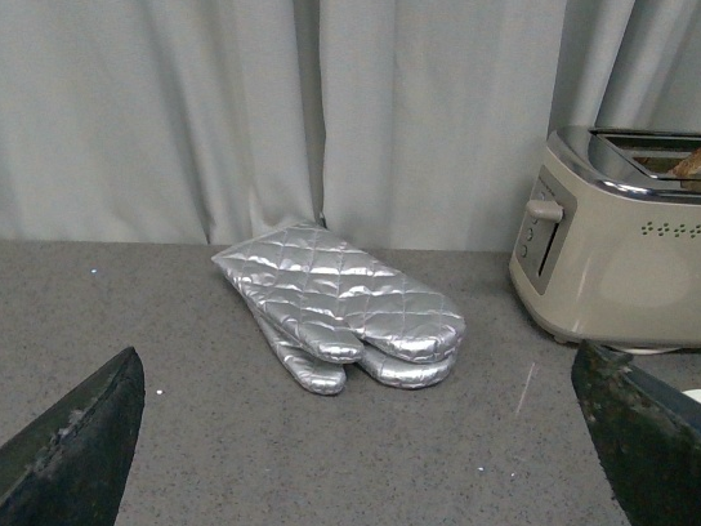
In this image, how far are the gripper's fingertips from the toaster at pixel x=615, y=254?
about 44.5 cm
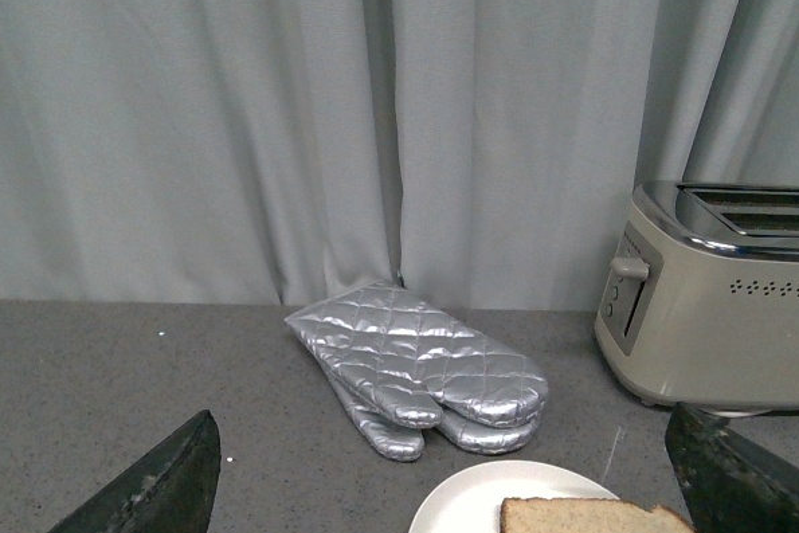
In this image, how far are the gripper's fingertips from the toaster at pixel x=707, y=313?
about 44.5 cm
